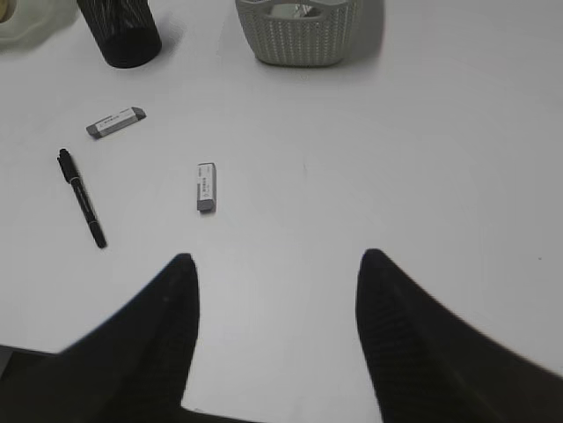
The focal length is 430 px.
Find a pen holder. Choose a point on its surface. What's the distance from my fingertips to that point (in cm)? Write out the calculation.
Where the fingertips would meet: pixel (279, 285), depth ≈ 12.1 cm
Pen holder: pixel (120, 30), depth ≈ 52.2 cm
Ahead = object depth − fingertip depth = 52.2 − 12.1 = 40.1 cm
Right of the fingertips ≈ -19.3 cm
Down from the fingertips ≈ -22.2 cm
Distance = √(ahead² + right² + down²) = √(40.1² + (-19.3)² + (-22.2)²) = 49.7 cm
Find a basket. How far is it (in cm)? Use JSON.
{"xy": [304, 36], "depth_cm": 47.7}
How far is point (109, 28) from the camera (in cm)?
51.8
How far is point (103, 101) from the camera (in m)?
0.518
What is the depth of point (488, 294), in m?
0.347
